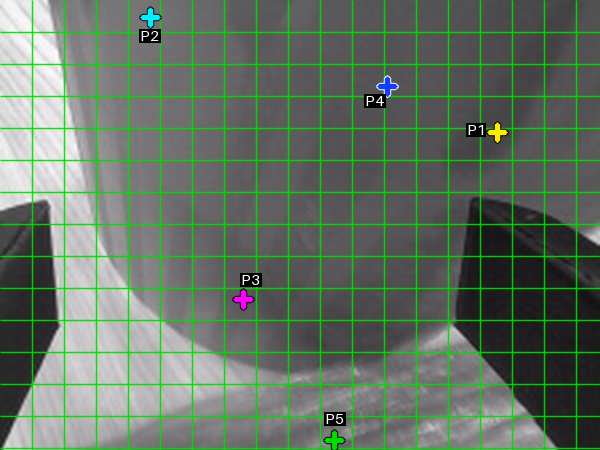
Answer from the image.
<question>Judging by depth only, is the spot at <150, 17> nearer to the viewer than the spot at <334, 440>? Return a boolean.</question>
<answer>True</answer>
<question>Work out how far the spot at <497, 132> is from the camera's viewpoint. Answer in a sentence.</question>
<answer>The distance between the camera and the spot at <497, 132> comes out to 10.1 centimetres.</answer>
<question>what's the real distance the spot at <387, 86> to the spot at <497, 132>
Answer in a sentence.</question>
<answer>Measured in 3D, the distance from the spot at <387, 86> to the spot at <497, 132> is 2.1 centimetres.</answer>
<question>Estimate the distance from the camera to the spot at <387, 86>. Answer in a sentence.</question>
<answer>The spot at <387, 86> sits 9.4 centimetres from the camera.</answer>
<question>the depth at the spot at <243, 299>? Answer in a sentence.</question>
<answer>Measured from the camera, the spot at <243, 299> is 16.2 centimetres away.</answer>
